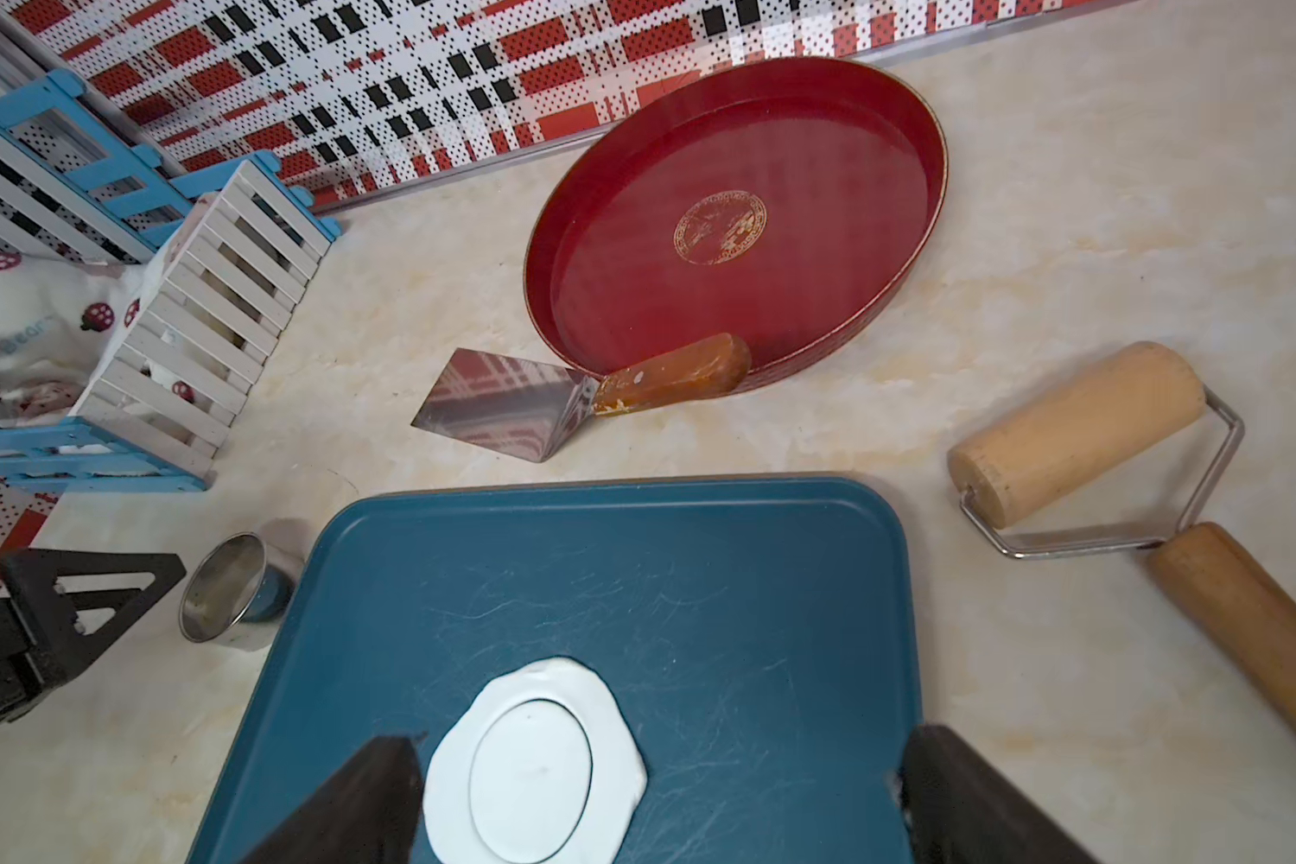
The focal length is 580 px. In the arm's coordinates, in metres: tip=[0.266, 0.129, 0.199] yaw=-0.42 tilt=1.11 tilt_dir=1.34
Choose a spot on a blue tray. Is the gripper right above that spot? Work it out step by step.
Blue tray: pixel (724, 593)
Spot straight below the gripper: (805, 839)
Offset right in the picture: about -0.027 m
Offset up in the picture: about 0.099 m
Picture right, in the arm's axes = (cos(yaw), sin(yaw)) = (cos(-0.42), sin(-0.42)) = (0.913, -0.408)
Picture up, in the arm's axes = (-sin(yaw), cos(yaw)) = (0.408, 0.913)
Move = offset right * picture right + offset up * picture up = -0.027 * (0.913, -0.408) + 0.099 * (0.408, 0.913) = (0.016, 0.101) m
Goal = tip + move = (0.266, 0.129) + (0.016, 0.101) = (0.282, 0.230) m
Length of the move = sqrt(0.016^2 + 0.101^2) = 0.102 m
Lined up (within 0.02 m)? 0.102 >= 0.02, so no
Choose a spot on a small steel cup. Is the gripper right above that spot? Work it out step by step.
Small steel cup: pixel (239, 586)
Spot straight below the gripper: (805, 839)
Offset right in the picture: about -0.347 m
Offset up in the picture: about 0.132 m
Picture right, in the arm's axes = (cos(yaw), sin(yaw)) = (cos(-0.42), sin(-0.42)) = (0.913, -0.408)
Picture up, in the arm's axes = (-sin(yaw), cos(yaw)) = (0.408, 0.913)
Move = offset right * picture right + offset up * picture up = -0.347 * (0.913, -0.408) + 0.132 * (0.408, 0.913) = (-0.263, 0.262) m
Goal = tip + move = (0.266, 0.129) + (-0.263, 0.262) = (0.003, 0.391) m
Length of the move = sqrt((-0.263)^2 + 0.262^2) = 0.371 m
Lined up (within 0.02 m)? 0.371 >= 0.02, so no
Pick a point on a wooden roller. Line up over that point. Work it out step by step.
Wooden roller: pixel (1133, 398)
Spot straight below the gripper: (805, 839)
Offset right in the picture: about 0.158 m
Offset up in the picture: about 0.143 m
Picture right, in the arm's axes = (cos(yaw), sin(yaw)) = (cos(-0.42), sin(-0.42)) = (0.913, -0.408)
Picture up, in the arm's axes = (-sin(yaw), cos(yaw)) = (0.408, 0.913)
Move = offset right * picture right + offset up * picture up = 0.158 * (0.913, -0.408) + 0.143 * (0.408, 0.913) = (0.203, 0.066) m
Goal = tip + move = (0.266, 0.129) + (0.203, 0.066) = (0.469, 0.195) m
Length of the move = sqrt(0.203^2 + 0.066^2) = 0.213 m
Already lined up (within 0.02 m)? 0.213 >= 0.02, so no
